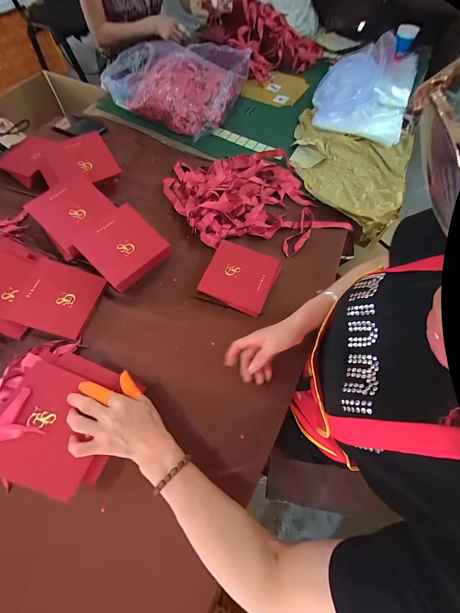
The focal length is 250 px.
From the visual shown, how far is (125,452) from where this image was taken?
0.32m

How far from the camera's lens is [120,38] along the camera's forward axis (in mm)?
1087

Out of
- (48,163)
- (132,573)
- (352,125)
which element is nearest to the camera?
(132,573)

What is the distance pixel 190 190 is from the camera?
0.62 meters

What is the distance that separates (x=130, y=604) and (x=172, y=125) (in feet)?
3.87

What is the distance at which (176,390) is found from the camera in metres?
0.46

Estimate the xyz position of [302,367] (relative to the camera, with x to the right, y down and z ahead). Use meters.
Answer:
(0.145, 0.122, 0.490)

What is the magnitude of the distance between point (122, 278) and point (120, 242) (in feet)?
0.26

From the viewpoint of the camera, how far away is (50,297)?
487 millimetres

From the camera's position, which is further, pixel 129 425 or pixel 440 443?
pixel 129 425

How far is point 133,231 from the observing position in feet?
1.67

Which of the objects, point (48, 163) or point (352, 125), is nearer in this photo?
point (48, 163)

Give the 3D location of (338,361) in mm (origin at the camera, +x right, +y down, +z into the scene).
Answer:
(128, 64, 289)

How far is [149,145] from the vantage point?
0.75 metres

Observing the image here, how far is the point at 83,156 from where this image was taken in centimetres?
60.6

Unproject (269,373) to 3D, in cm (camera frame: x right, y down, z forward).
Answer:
(6.8, 11.5, 42.4)

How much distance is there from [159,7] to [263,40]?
2.067 ft

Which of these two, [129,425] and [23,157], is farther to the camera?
[23,157]

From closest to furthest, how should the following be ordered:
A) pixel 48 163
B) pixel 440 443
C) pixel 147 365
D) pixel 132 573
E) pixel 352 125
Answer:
pixel 440 443 < pixel 147 365 < pixel 132 573 < pixel 48 163 < pixel 352 125

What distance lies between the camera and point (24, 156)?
644 millimetres

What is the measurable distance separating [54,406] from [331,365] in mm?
386

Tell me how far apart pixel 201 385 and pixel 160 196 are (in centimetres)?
51.7

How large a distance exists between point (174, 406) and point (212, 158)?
70.2 centimetres
